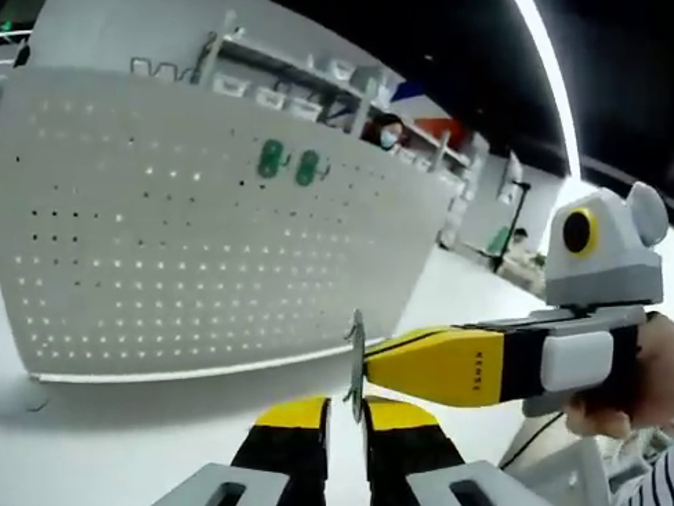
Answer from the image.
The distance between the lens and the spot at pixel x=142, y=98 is 8.0 inches.
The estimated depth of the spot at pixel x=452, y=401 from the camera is 3.3 inches.
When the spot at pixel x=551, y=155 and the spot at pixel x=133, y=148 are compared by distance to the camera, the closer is the spot at pixel x=133, y=148.
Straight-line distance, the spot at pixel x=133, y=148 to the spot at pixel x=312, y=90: 120.6 inches.
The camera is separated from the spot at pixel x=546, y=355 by 3.1 inches.
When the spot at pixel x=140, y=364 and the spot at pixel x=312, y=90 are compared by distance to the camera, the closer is the spot at pixel x=140, y=364.
